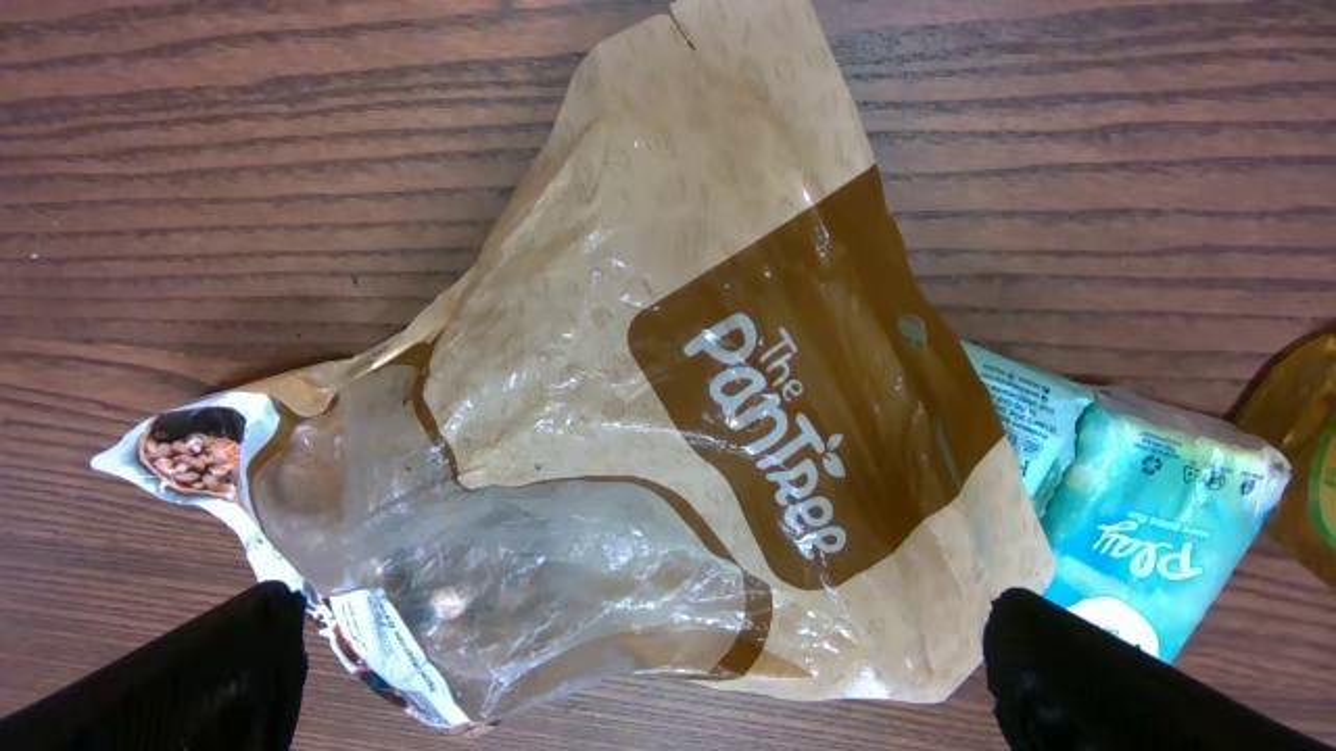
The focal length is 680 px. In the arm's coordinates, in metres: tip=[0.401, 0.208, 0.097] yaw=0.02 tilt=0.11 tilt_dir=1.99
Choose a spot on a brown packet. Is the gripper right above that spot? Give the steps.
Brown packet: at (656, 470)
Spot straight below the gripper: (672, 470)
Gap right in the picture ≈ -0.004 m
Gap up in the picture ≈ -0.002 m
Picture right, in the arm's axes = (cos(yaw), sin(yaw)) = (cos(0.02), sin(0.02)) = (1.000, 0.020)
Picture up, in the arm's axes = (-sin(yaw), cos(yaw)) = (-0.020, 1.000)
Move = gap right × picture right + gap up × picture up = -0.004 × (1.000, 0.020) + (-0.002) × (-0.020, 1.000) = (-0.004, -0.002) m
Target = tip + move = (0.401, 0.208) + (-0.004, -0.002) = (0.397, 0.206) m
Distance to move = √((-0.004)² + (-0.002)²) = 0.004 m
Lined up (within 0.02 m)? 0.004 < 0.02, so yes
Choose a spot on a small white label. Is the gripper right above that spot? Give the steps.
Small white label: at (372, 626)
Spot straight below the gripper: (672, 470)
Gap right in the picture ≈ -0.084 m
Gap up in the picture ≈ -0.064 m
Picture right, in the arm's axes = (cos(yaw), sin(yaw)) = (cos(0.02), sin(0.02)) = (1.000, 0.020)
Picture up, in the arm's axes = (-sin(yaw), cos(yaw)) = (-0.020, 1.000)
Move = gap right × picture right + gap up × picture up = -0.084 × (1.000, 0.020) + (-0.064) × (-0.020, 1.000) = (-0.083, -0.066) m
Target = tip + move = (0.401, 0.208) + (-0.083, -0.066) = (0.318, 0.142) m
Distance to move = √((-0.083)² + (-0.066)²) = 0.106 m
Lined up (within 0.02 m)? 0.106 ≥ 0.02, so no
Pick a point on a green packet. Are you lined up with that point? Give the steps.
Green packet: at (1040, 403)
Spot straight below the gripper: (672, 470)
Gap right in the picture ≈ 0.084 m
Gap up in the picture ≈ 0.005 m
Picture right, in the arm's axes = (cos(yaw), sin(yaw)) = (cos(0.02), sin(0.02)) = (1.000, 0.020)
Picture up, in the arm's axes = (-sin(yaw), cos(yaw)) = (-0.020, 1.000)
Move = gap right × picture right + gap up × picture up = 0.084 × (1.000, 0.020) + 0.005 × (-0.020, 1.000) = (0.084, 0.007) m
Target = tip + move = (0.401, 0.208) + (0.084, 0.007) = (0.485, 0.215) m
Distance to move = √(0.084² + 0.007²) = 0.084 m
Lined up (within 0.02 m)? 0.084 ≥ 0.02, so no
